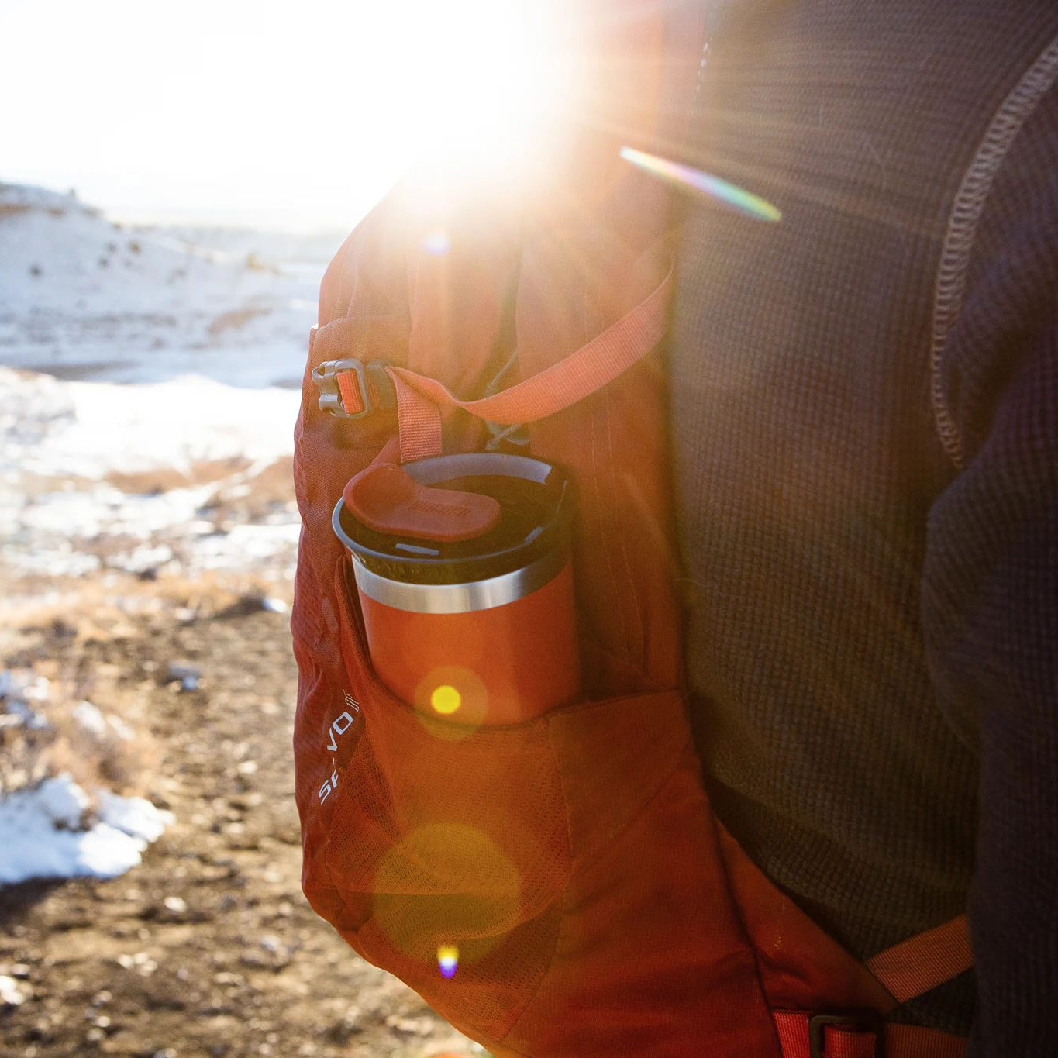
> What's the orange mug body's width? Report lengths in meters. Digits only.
0.084
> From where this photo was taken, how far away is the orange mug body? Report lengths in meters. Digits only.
0.371
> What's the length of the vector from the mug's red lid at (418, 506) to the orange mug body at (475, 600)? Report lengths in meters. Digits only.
0.044
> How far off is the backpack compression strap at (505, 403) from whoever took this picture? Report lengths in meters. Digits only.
0.370
